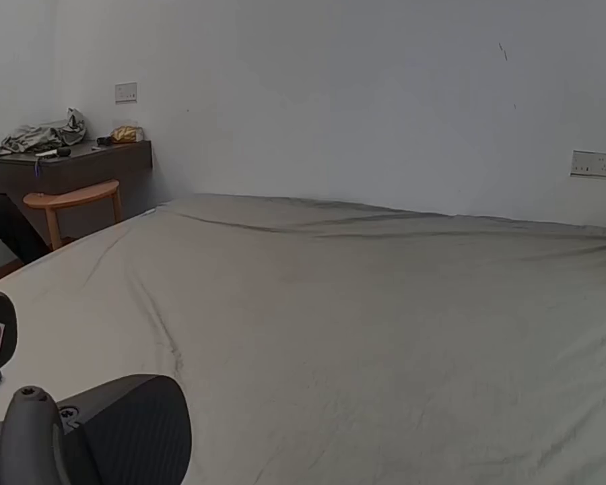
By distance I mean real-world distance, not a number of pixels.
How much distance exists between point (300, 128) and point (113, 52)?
1.217 m

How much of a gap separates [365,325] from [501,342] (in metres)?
0.275

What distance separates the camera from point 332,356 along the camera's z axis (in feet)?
2.251

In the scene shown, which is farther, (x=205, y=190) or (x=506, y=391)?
(x=205, y=190)

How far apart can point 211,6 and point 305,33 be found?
1.641ft

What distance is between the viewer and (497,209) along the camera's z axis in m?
1.324

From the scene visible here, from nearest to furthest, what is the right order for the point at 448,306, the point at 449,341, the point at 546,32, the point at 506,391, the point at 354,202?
the point at 506,391 → the point at 449,341 → the point at 448,306 → the point at 546,32 → the point at 354,202

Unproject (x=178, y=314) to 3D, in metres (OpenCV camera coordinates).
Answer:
(-0.282, 0.161, 0.833)

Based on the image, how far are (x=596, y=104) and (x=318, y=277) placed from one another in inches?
46.07

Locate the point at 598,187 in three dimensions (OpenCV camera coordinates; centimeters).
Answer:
(110.5, -19.0, 113.2)

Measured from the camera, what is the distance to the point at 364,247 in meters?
1.140

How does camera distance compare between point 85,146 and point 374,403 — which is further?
point 85,146

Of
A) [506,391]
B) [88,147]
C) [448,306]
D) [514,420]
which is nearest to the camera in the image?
[514,420]

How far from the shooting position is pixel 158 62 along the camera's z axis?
1.694m

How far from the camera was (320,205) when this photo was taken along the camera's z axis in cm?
153.6

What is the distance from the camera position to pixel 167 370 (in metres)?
0.657

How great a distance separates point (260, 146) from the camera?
5.302ft

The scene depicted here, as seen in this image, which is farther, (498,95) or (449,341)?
(498,95)

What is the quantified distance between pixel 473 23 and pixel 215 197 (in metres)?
1.285

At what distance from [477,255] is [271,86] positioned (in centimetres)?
105.5

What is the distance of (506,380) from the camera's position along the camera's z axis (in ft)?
1.826

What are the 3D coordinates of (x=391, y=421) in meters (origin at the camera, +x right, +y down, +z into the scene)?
(0.117, 0.268, 0.523)

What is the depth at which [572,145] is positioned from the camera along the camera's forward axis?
112.5 centimetres
